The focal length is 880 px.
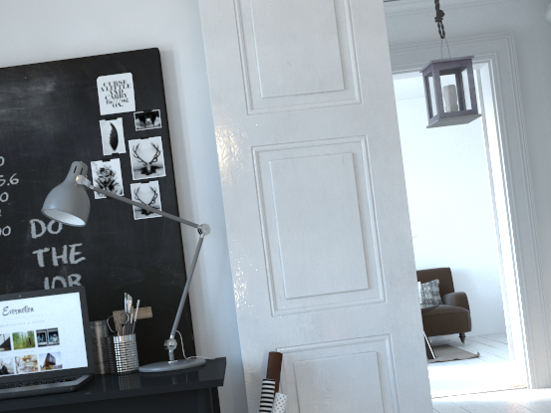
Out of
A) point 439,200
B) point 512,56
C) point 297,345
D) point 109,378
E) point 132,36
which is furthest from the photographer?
point 439,200

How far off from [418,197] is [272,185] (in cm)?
744

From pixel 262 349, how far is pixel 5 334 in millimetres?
886

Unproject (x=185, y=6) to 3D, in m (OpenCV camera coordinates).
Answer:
(-0.34, -0.74, 3.34)

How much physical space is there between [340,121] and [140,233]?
82cm

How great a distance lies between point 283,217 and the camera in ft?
10.3

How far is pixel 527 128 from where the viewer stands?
645 centimetres

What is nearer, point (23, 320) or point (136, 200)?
point (23, 320)

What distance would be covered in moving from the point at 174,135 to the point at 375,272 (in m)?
0.89

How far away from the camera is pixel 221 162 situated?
312 cm

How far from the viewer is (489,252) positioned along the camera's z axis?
10.4 meters

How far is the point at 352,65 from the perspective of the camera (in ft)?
10.7

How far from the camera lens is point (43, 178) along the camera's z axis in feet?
10.5

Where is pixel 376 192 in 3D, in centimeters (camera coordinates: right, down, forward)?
(36, -5, 322)

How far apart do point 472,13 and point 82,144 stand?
4.04m

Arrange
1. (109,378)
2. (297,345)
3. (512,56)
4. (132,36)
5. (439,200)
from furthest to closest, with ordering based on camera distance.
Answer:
(439,200) → (512,56) → (132,36) → (297,345) → (109,378)

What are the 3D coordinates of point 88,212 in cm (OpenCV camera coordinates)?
(-60, 2, 278)

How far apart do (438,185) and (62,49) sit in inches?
300

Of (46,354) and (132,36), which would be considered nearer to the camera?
(46,354)

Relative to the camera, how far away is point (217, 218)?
3282 mm

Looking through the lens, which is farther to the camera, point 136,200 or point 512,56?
point 512,56

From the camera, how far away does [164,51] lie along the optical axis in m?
3.32

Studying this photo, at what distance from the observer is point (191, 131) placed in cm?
330
